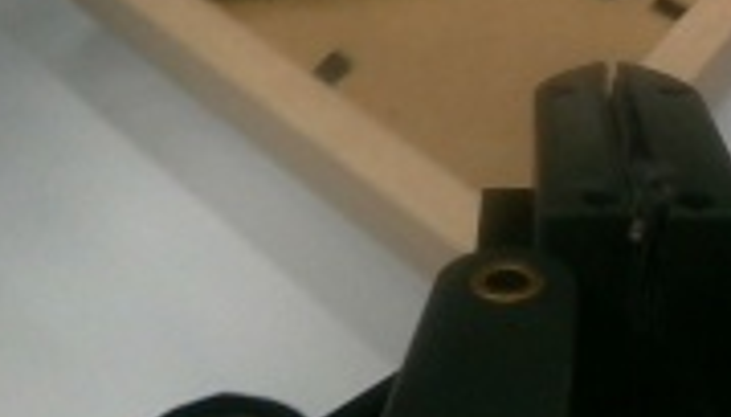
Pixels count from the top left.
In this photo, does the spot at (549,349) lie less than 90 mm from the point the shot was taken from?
Yes.
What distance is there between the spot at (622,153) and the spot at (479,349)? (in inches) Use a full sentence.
Taking depth into account, the spot at (622,153) and the spot at (479,349) are 1.1 in apart.
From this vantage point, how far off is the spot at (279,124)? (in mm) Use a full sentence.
In camera coordinates, the spot at (279,124) has a depth of 152 mm.
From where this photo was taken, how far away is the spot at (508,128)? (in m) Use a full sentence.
The range from the camera to the spot at (508,128) is 0.142 m.
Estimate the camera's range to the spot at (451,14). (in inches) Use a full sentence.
The spot at (451,14) lies at roughly 6.1 in from the camera.
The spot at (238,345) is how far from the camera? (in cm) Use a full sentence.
The range from the camera to the spot at (238,345) is 16.2 cm.
